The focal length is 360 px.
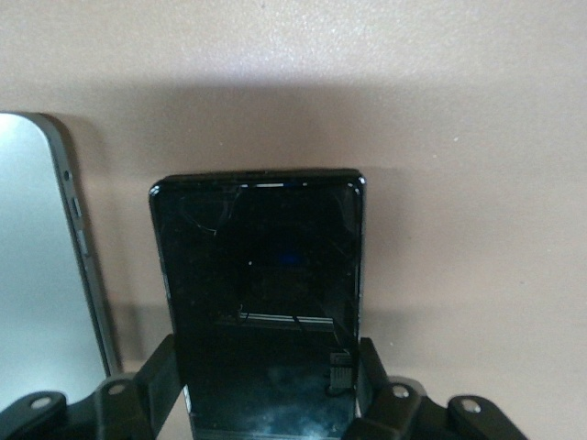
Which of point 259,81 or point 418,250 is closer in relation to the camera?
point 259,81

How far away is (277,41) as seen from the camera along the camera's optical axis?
112 mm

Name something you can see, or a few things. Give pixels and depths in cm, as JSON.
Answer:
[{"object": "phone", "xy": [261, 303], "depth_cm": 13.1}]

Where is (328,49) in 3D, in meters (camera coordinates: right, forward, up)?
(0.011, 0.113, 0.055)

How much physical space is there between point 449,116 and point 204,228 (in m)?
0.09

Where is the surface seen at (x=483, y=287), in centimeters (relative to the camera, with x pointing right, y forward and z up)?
(7.6, 14.2, -2.7)

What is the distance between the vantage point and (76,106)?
12.0 centimetres

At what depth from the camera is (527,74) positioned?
114 mm

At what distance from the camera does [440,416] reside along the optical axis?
104mm

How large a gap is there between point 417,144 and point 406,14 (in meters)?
0.04

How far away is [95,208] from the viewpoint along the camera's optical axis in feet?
0.43

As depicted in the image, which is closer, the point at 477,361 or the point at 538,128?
the point at 538,128

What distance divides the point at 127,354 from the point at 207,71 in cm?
12.5

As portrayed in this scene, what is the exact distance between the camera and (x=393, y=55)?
0.370 feet

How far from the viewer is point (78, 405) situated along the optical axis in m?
0.11

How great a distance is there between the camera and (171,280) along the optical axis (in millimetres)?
130

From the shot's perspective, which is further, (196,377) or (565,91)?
(196,377)
